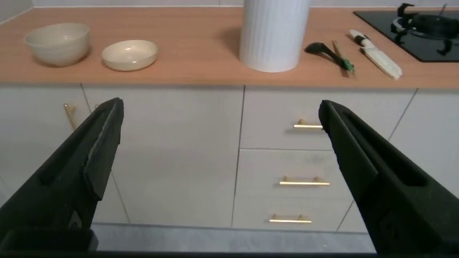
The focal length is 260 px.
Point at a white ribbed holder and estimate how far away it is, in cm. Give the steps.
Pixel: (278, 19)
Opposite edges: (244, 17), (306, 23)
Apparent size = √((306 − 244)² + (23 − 17)²) = 62 px
True size ≈ 11.7 cm
Distance = focal length × true size / apparent size = 260 × 11.7 / 62 = 49.1 cm
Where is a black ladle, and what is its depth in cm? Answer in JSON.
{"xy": [319, 48], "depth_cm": 58.9}
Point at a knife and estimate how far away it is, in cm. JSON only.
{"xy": [375, 53], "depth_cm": 58.8}
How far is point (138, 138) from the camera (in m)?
0.649
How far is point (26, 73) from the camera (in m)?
0.534
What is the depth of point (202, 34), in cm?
71.3
